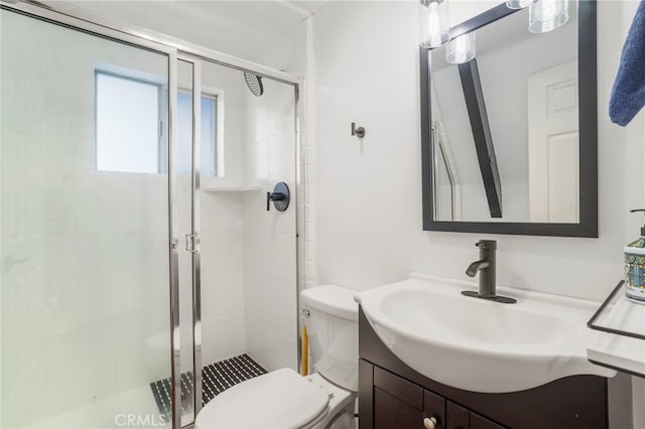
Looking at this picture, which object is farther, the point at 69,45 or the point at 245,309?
the point at 245,309

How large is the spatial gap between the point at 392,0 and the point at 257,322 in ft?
6.80

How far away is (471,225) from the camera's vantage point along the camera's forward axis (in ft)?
3.48

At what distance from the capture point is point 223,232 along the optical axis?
2.32 metres

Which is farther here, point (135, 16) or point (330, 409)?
point (135, 16)

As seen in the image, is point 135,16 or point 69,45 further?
point 135,16

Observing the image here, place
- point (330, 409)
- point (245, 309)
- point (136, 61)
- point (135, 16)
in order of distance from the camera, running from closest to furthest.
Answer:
point (330, 409) < point (136, 61) < point (135, 16) < point (245, 309)

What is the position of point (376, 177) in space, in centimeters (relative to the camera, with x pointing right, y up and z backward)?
(24, 16, -139)

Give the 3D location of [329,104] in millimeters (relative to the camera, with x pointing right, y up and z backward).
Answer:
(34, 578, -1648)

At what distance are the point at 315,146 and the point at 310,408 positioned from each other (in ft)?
4.07

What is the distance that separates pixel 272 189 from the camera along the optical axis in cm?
204

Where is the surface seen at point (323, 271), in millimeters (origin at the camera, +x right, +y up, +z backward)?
(3, -311, -1718)

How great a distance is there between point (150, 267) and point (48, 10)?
1055 millimetres

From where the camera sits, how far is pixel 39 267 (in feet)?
4.18

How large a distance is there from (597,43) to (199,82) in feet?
4.83

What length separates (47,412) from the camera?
4.33 feet

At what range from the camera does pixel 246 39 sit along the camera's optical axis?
201 cm

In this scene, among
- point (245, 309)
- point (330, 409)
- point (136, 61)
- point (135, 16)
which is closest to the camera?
point (330, 409)

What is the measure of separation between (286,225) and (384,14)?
3.89 feet

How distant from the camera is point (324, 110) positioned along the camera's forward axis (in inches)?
66.3

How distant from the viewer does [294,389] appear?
1198 mm

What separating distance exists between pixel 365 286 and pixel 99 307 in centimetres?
119

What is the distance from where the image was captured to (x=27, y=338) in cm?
125
